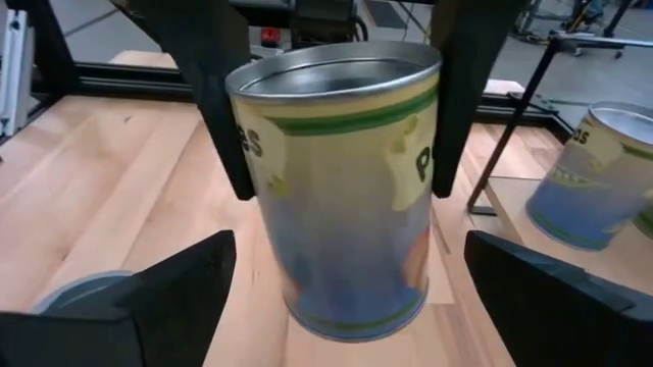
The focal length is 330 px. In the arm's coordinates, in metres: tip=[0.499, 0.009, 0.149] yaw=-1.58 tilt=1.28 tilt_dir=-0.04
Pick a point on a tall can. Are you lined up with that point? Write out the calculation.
Tall can: at (342, 184)
Spot straight below the gripper: (355, 241)
Offset right in the image ≈ -0.008 m
Offset up in the image ≈ -0.005 m (measured parallel to the ground, though from here the point appears above the landing spot)
Image right, in the arm's axes = (cos(yaw), sin(yaw)) = (cos(-1.58), sin(-1.58)) = (-0.009, -1.000)
Image up, in the arm's axes = (-sin(yaw), cos(yaw)) = (1.000, -0.009)
Move = offset right · image right + offset up · image up = -0.008 · (-0.009, -1.000) + (-0.005) · (1.000, -0.009) = (-0.005, 0.008) m
Target = tip + move = (0.499, 0.009) + (-0.005, 0.008) = (0.494, 0.017) m
Distance to move = √((-0.005)² + 0.008²) = 0.009 m
Lined up (within 0.02 m)? 0.009 < 0.02, so yes
